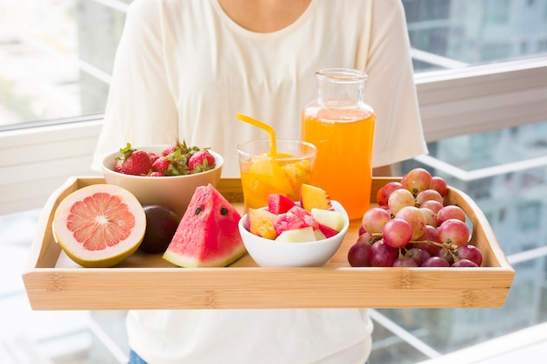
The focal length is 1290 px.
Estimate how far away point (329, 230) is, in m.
1.387
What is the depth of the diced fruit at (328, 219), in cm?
140.2
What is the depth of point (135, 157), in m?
1.483
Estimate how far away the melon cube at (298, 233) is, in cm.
136.1
